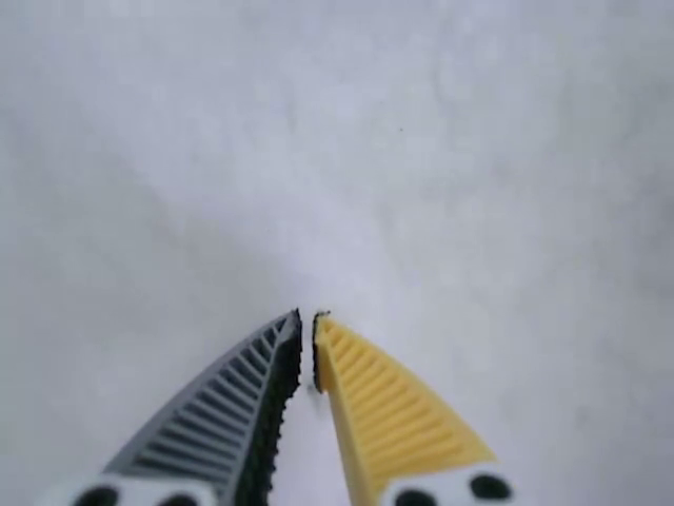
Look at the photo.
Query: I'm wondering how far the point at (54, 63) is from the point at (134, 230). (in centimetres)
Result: Approx. 5.0 cm
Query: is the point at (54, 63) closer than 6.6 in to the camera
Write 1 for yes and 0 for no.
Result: 1
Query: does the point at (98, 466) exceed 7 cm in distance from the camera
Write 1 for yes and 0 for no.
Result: 1
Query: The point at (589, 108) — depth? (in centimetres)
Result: Approx. 12.8 cm
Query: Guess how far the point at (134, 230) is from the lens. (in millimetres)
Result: Approx. 141 mm
